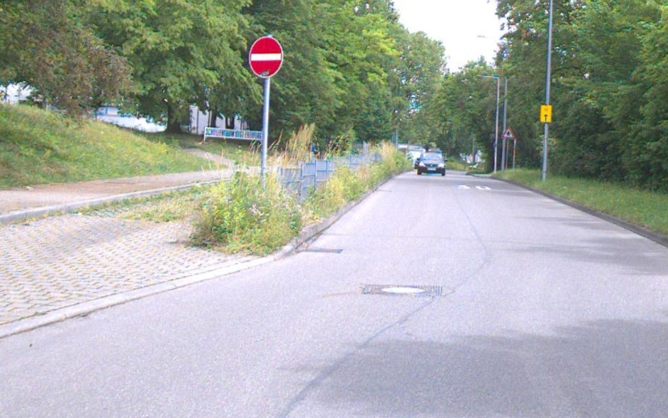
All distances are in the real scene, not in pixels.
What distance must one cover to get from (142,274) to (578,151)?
111 ft

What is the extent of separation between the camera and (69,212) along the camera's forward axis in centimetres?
1935

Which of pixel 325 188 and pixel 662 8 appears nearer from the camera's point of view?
pixel 325 188

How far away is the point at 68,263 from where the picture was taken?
13.1 m

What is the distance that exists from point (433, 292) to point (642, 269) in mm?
3733

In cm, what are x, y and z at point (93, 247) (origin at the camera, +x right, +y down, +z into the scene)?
(-296, 44, 1476)

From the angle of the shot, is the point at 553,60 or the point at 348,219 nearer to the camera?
the point at 348,219

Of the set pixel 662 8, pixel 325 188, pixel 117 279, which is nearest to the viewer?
pixel 117 279

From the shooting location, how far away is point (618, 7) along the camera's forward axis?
3683cm

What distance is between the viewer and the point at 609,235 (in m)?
19.8

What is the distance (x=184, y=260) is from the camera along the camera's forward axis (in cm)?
1383

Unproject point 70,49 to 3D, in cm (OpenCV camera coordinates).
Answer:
(-695, -406, 3138)

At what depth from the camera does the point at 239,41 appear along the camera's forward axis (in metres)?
57.9

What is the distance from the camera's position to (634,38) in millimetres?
34739

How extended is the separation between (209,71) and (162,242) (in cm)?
4657

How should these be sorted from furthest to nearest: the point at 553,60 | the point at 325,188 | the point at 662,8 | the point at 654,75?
the point at 553,60 > the point at 654,75 > the point at 662,8 > the point at 325,188

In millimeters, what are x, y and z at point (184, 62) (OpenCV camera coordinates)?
(-6960, -6542, 54501)

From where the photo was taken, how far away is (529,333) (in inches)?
365

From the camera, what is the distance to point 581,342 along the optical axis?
8905 millimetres

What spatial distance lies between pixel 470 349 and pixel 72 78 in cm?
2445

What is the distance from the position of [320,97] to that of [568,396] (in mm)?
66468

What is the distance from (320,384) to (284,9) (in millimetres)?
63178

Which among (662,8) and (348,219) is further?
(662,8)
